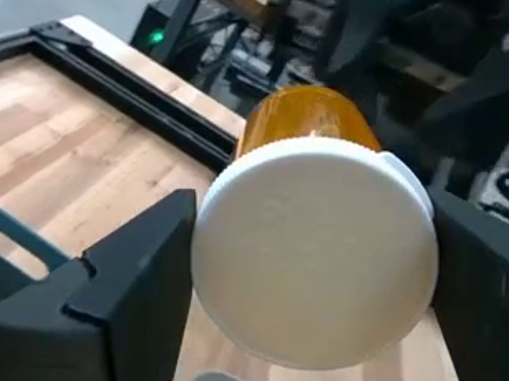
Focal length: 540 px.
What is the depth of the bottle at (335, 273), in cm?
9.8
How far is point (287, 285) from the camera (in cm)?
9.5
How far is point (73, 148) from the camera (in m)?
0.56
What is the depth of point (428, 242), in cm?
9.2
